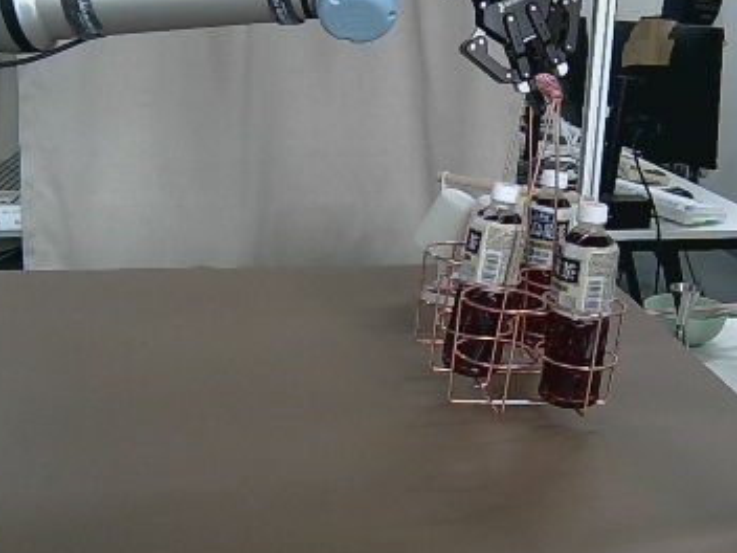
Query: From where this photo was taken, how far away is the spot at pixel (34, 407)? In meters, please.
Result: The depth is 1.054 meters.
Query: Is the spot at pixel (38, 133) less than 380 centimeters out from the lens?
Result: yes
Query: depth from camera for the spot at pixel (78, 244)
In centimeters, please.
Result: 213.0 centimeters from the camera.
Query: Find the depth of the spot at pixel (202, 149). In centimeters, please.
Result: About 209.2 centimeters from the camera.
